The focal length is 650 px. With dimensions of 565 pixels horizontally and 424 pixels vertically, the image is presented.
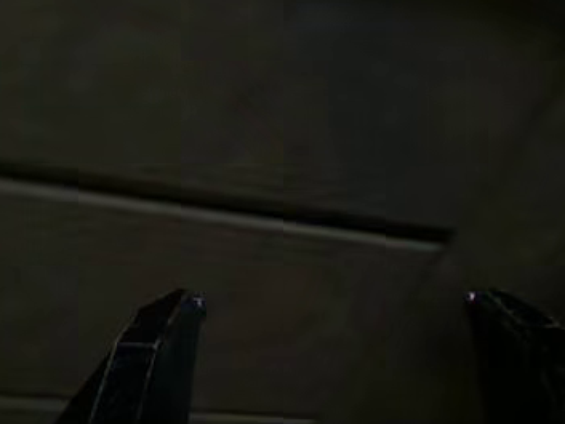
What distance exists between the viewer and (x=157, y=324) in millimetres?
93

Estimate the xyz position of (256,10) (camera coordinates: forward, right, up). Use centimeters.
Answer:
(28.1, -1.1, 8.7)

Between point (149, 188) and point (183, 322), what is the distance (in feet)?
0.86

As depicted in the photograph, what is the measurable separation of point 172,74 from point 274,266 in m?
0.15

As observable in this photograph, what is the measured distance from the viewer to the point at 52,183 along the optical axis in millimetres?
347

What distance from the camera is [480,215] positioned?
0.39m

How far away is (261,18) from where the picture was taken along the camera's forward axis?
0.28 meters

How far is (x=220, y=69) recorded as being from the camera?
0.30m

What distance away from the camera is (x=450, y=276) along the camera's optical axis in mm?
430

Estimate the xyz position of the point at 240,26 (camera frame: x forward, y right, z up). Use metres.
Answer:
(0.285, -0.018, 0.081)

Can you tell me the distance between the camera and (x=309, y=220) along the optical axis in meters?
0.38

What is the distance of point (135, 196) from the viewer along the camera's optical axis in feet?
1.17

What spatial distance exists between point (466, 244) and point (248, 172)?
0.15 meters

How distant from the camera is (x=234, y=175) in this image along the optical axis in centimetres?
34.9

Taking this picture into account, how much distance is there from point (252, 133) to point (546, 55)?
0.15 meters

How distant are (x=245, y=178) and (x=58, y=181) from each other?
0.10 m

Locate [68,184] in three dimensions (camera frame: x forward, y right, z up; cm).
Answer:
(34.8, -11.4, 1.5)

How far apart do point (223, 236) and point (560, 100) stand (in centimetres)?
19.8
